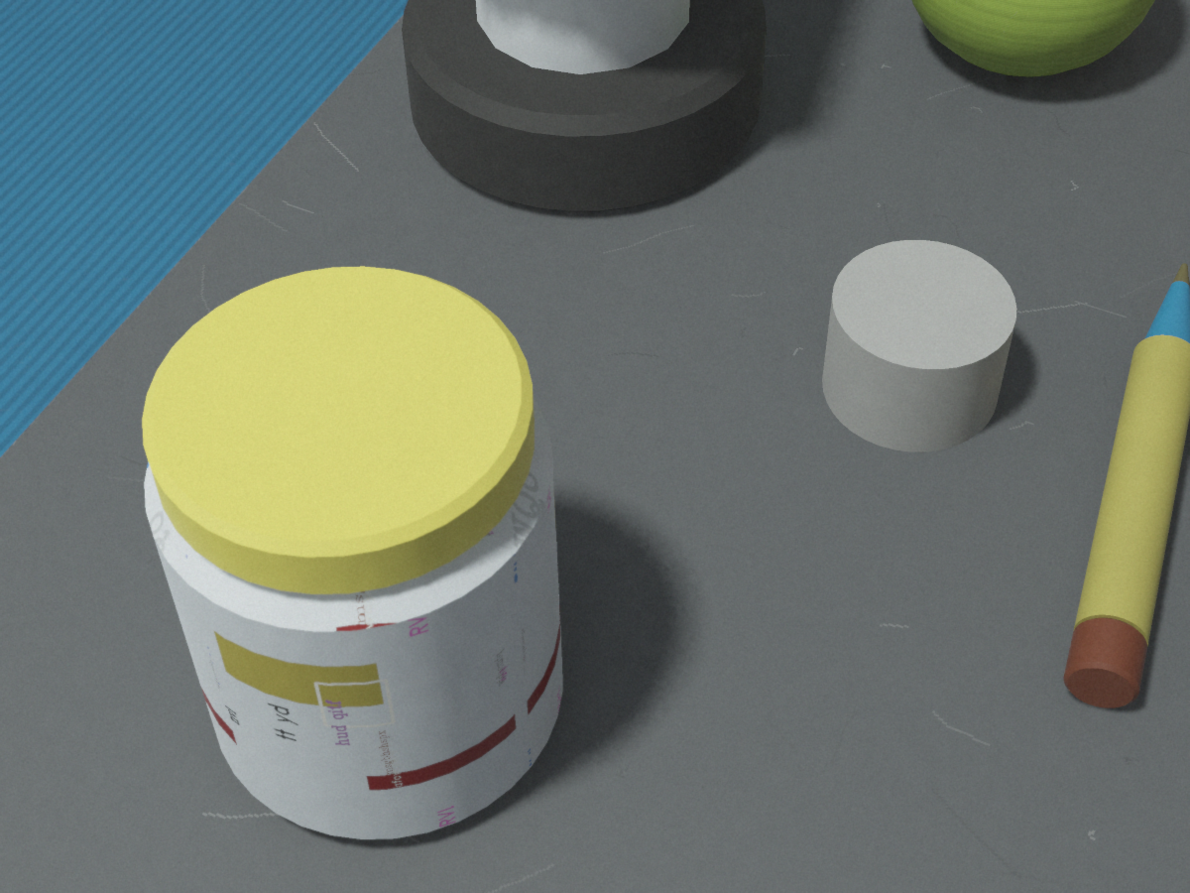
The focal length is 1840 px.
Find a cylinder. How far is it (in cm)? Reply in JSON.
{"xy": [917, 344], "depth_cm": 44.6}
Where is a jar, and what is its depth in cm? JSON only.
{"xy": [361, 546], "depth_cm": 31.9}
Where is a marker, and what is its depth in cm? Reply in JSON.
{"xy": [1134, 513], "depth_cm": 42.9}
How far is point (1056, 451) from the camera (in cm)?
46.3
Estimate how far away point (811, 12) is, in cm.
58.4
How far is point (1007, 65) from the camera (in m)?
0.539
